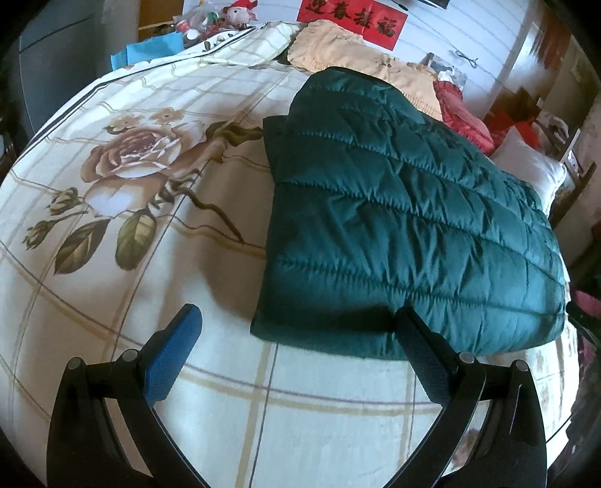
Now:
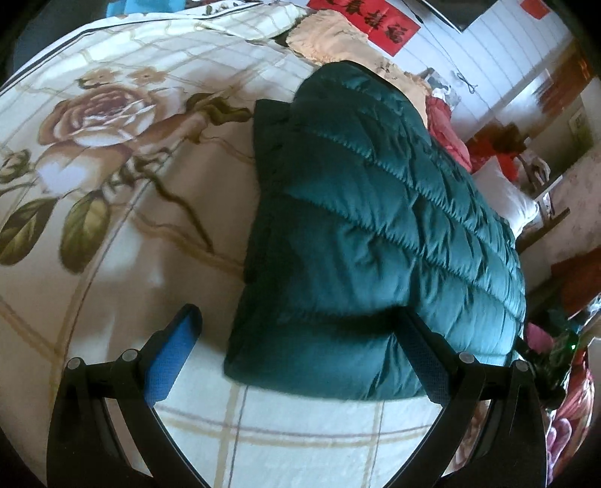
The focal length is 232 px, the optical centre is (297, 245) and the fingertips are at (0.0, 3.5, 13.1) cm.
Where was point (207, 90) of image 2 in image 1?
[221, 118]
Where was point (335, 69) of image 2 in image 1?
[320, 77]
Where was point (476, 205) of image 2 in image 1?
[472, 165]
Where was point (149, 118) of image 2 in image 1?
[177, 150]
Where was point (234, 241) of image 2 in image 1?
[259, 232]
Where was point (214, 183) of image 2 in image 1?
[239, 191]
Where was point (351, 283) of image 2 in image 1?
[342, 238]
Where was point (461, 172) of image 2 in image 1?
[457, 141]
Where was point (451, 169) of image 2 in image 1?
[444, 139]
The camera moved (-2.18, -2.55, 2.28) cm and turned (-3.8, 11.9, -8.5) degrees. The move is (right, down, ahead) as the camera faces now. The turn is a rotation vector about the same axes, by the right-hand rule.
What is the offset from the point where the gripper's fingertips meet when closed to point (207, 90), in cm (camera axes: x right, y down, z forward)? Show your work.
Same point in image 1: (221, 118)
Lens distortion: too large to triangulate
Depth ≈ 20.8 cm
Right of the camera ≈ -10.4 cm
Down from the camera ≈ -18.0 cm
Offset = (right, down, depth) − fingertips = (-10.4, -18.0, 20.8) − (0.0, 3.5, 13.1) = (-10.4, -21.5, 7.7) cm
Is that point where the fingertips would close? no
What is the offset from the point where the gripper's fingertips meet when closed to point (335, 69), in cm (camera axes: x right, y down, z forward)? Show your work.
Same point in image 1: (320, 77)
Lens distortion: noticeable, but triangulation still works here
With the camera's turn undone = (320, 77) rotated by (3.8, -11.9, 8.5) degrees = (299, 56)
Disparity in x = 299 − 335 = -36 px
Pixels from centre = 299 − 297 = 2 px
Depth = (focal length × move right − pixels from centre × move ahead) / disparity = (232 × (-2.18) − 2 × 2.28) / (-36) = (-505.76 − 4.56) / (-36) = -510.32 / (-36) = 14.2 cm
Right of the camera ≈ 3.0 cm
Down from the camera ≈ -13.9 cm
Offset = (right, down, depth) − fingertips = (3.0, -13.9, 14.2) − (0.0, 3.5, 13.1) = (3.0, -17.4, 1.1) cm
Is that point where the fingertips would close? no
